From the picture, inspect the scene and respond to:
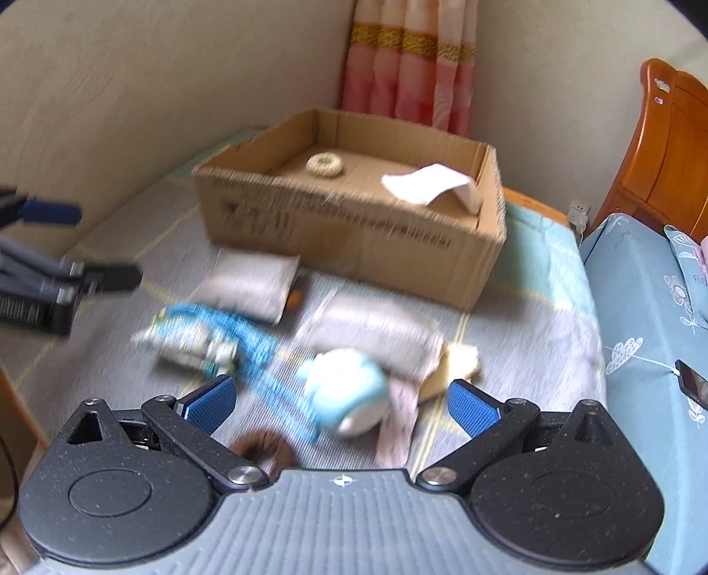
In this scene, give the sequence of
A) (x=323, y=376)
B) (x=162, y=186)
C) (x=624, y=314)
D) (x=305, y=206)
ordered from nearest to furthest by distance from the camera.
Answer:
(x=323, y=376), (x=305, y=206), (x=162, y=186), (x=624, y=314)

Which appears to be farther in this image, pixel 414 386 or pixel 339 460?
pixel 414 386

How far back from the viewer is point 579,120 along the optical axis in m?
0.817

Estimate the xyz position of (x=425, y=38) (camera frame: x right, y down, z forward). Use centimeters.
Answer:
(20.8, -66.3, 60.8)

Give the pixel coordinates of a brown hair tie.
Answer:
(261, 449)

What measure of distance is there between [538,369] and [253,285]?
9.24 inches

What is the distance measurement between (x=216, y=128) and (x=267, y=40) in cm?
20.3

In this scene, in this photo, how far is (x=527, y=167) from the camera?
1039 mm

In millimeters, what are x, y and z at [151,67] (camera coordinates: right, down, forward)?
(-249, -306, 292)

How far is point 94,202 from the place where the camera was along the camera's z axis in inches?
12.38

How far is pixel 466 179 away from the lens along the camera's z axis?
12.39 inches

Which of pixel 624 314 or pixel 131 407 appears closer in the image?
pixel 131 407

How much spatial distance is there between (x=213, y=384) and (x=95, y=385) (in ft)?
0.511

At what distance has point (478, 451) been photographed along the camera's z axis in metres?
0.062

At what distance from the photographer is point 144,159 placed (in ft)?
1.189

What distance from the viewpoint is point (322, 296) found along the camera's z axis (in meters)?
0.266

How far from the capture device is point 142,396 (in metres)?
0.193

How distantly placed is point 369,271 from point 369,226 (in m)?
0.043
